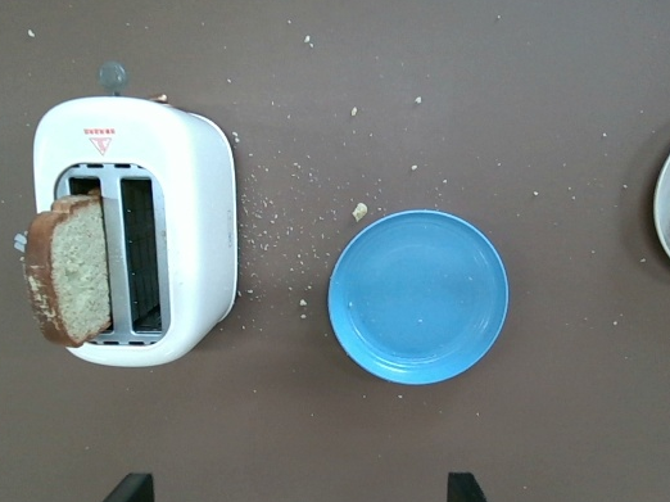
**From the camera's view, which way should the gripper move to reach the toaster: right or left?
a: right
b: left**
b

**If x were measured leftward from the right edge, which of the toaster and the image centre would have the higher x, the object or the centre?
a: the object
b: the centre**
a

